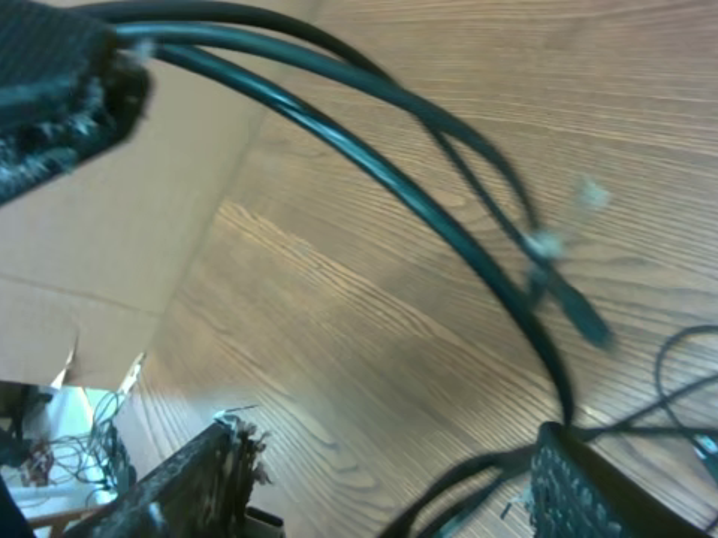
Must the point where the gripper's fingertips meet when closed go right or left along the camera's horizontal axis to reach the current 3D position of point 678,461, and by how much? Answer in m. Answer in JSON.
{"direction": "right", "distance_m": 0.203}

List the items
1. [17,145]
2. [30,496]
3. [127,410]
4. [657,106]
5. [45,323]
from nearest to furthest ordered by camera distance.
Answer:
[17,145], [657,106], [45,323], [127,410], [30,496]

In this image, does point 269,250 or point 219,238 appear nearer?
point 269,250

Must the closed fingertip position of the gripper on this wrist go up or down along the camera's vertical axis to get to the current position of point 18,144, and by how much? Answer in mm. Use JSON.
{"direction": "up", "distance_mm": 50}

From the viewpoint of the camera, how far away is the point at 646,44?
402 mm

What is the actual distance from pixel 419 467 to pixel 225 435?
1.261ft

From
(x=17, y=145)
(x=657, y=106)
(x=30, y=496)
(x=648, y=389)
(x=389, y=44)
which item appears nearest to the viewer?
(x=17, y=145)

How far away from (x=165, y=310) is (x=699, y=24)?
32.33 inches

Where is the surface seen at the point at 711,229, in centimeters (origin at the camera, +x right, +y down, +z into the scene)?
(25.4, -2.9, 32.7)

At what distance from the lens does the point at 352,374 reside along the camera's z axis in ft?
1.70

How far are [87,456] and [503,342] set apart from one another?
299.5 centimetres

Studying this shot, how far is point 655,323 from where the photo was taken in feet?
1.09

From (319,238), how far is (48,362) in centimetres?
48.3

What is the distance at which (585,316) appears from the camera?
0.37 metres

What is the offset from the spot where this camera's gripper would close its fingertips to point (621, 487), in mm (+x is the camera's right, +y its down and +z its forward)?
(28, -4, -31)

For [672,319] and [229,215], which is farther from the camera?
[229,215]

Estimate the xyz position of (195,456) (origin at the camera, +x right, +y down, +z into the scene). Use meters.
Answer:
(-0.025, 0.029, 0.077)

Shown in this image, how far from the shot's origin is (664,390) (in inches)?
12.52

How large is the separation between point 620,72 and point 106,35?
0.46 meters

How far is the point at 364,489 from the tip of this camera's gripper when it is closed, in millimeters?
411

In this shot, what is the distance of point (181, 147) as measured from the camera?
30.79 inches

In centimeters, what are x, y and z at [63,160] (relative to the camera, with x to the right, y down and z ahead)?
(-4.0, -1.5, 6.8)

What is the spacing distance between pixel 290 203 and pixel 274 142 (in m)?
0.14

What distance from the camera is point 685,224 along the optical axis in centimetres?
34.0

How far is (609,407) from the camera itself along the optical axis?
0.34 m

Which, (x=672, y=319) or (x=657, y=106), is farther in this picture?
(x=657, y=106)

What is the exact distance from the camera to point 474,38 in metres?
0.55
